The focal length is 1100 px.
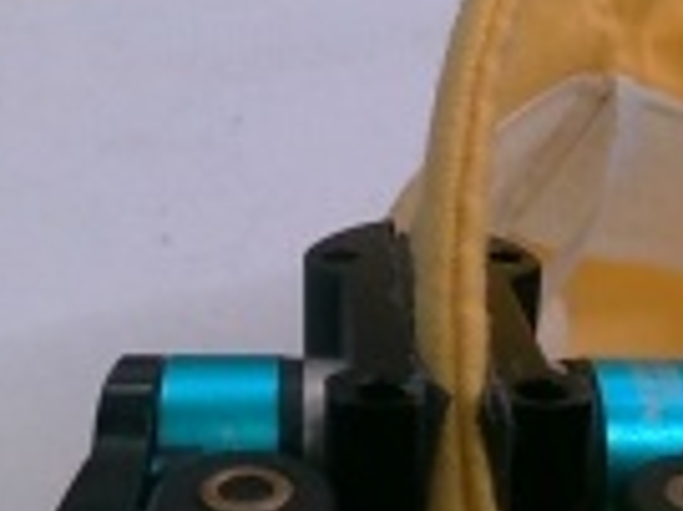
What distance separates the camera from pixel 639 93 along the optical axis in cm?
19.5

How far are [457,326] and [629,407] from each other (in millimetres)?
16

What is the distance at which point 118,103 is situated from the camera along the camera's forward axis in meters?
0.323

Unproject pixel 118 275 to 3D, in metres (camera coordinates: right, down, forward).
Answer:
(-0.054, 0.005, 0.266)

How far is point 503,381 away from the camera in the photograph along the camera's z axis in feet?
0.286

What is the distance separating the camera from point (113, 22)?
358mm

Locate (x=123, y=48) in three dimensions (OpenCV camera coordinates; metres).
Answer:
(-0.069, -0.066, 0.347)

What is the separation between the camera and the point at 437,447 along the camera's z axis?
8.6 centimetres

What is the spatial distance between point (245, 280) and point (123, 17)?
13.0 cm

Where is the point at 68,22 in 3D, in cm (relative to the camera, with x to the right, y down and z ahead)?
(-8.8, -7.5, 35.2)

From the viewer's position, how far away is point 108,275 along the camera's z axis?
0.870ft

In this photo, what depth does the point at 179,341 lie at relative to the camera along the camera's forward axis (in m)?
0.253

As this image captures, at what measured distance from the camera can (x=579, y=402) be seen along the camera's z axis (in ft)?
0.274

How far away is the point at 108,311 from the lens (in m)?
0.256
